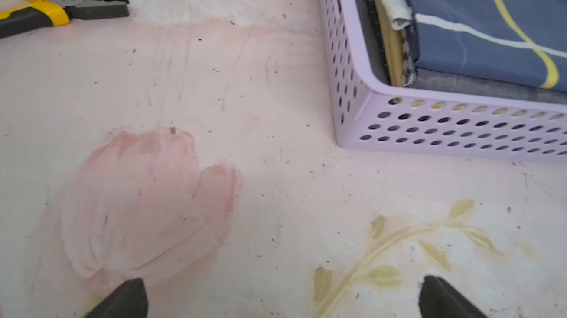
Q1. With depth held fixed, what translation aligns the gripper with the white tag @ (397, 11)?
A1. right by 8.9 centimetres and up by 6.4 centimetres

Q2. What is the forward (approach-axis) distance from the jaw tips to the white tag @ (397, 11)?
A2. approximately 18.2 centimetres

